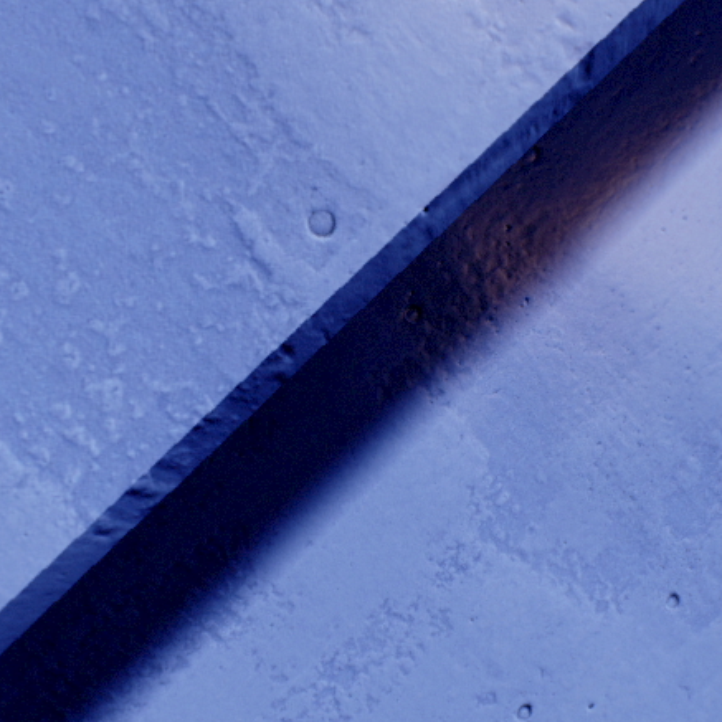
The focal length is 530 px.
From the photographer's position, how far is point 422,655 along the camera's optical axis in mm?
1374

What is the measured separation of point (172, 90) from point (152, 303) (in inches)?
11.3

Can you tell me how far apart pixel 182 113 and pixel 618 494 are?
1.35 m

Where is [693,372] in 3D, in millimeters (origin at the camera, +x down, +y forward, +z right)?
(24, 1443, 856)

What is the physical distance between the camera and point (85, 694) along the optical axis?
122cm

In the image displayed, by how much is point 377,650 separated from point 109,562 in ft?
2.22

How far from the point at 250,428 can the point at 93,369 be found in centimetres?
57

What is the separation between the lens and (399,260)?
786mm

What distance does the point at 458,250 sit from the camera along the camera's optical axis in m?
1.29

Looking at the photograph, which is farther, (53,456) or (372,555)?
(372,555)

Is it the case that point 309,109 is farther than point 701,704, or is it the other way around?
point 701,704

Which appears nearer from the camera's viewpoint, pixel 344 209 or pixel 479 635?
pixel 344 209

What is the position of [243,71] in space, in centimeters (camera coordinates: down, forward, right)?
(-39, 68, -16)

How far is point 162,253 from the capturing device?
69 cm

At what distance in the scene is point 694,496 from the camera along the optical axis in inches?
58.2

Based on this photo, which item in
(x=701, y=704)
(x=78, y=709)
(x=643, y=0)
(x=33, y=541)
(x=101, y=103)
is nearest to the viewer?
(x=101, y=103)

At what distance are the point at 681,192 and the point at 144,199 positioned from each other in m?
1.33

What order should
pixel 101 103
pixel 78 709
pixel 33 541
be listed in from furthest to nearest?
1. pixel 78 709
2. pixel 33 541
3. pixel 101 103

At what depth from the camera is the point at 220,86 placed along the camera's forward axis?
0.68m

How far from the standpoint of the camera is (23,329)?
2.18 feet

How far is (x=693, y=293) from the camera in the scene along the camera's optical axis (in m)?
1.42

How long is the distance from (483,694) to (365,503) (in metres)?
0.59

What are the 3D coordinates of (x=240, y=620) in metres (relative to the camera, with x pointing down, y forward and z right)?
(0.61, 1.28, -0.29)
